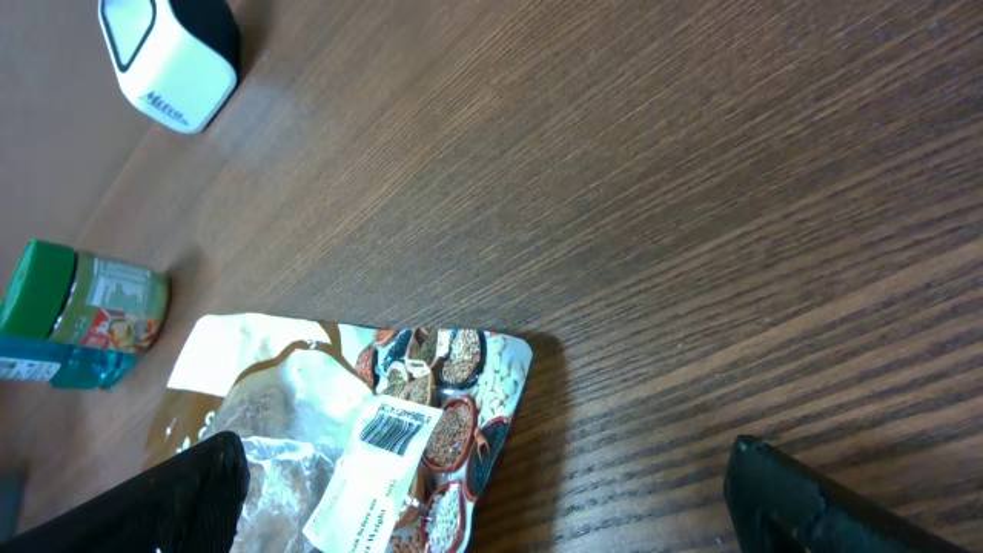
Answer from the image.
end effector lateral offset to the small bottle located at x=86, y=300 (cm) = left: 26.7
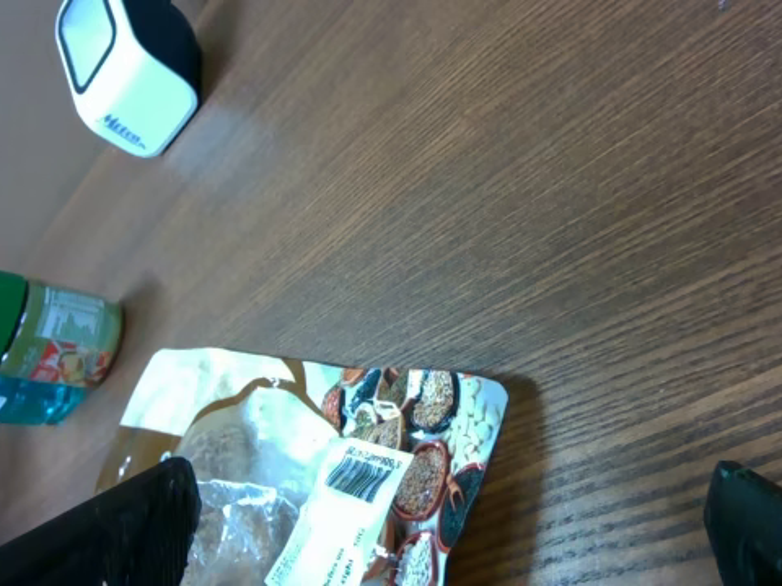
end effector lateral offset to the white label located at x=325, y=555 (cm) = left: 3.6
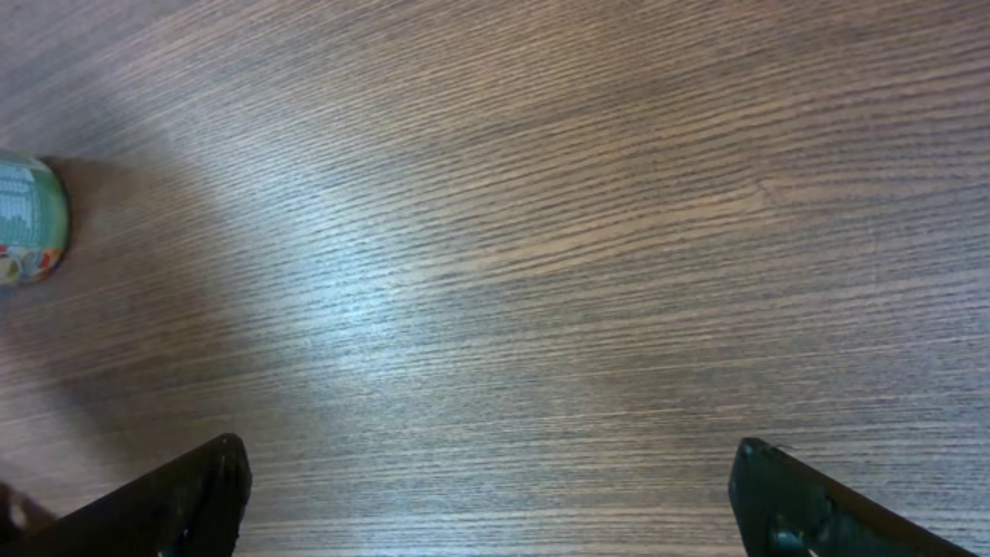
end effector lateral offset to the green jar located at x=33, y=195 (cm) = left: 21.4
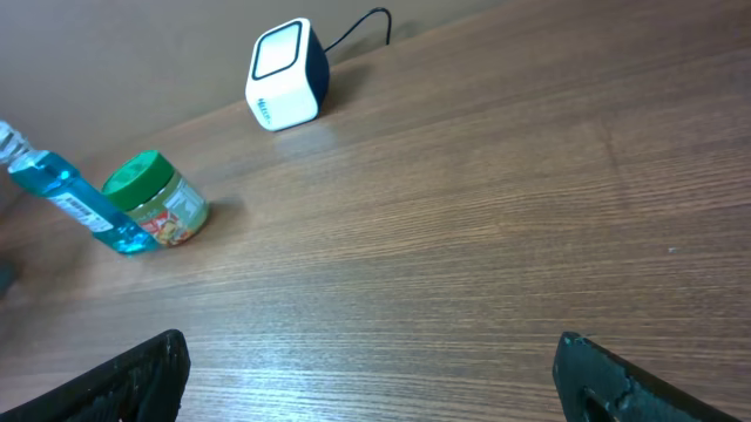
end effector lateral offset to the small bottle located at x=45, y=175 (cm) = left: 31.3
